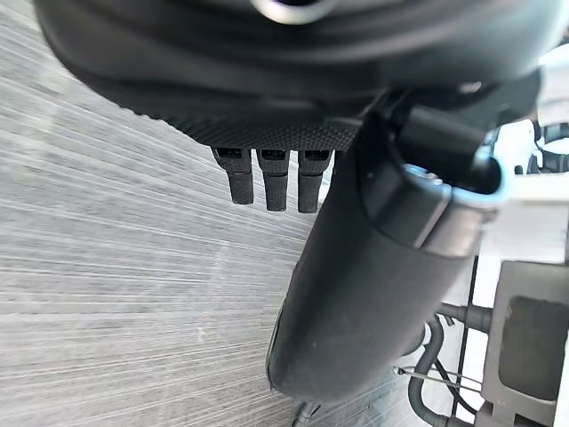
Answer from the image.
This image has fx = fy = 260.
What's the range from the camera to point <10, 304>?

0.456m.

Does point <211, 246> lie farther from the camera than point <93, 338>? True or false?

True.

Are the camera and point <282, 244> separated by more than 0.7m? True or false?

True.

I want the depth gap: how far behind point <292, 382> is point <62, 160>?

0.424m.

How far is point <270, 132> from where the picture was taken?

0.076m.

Can you estimate how far point <292, 382> is from point <93, 338>?

0.666m.

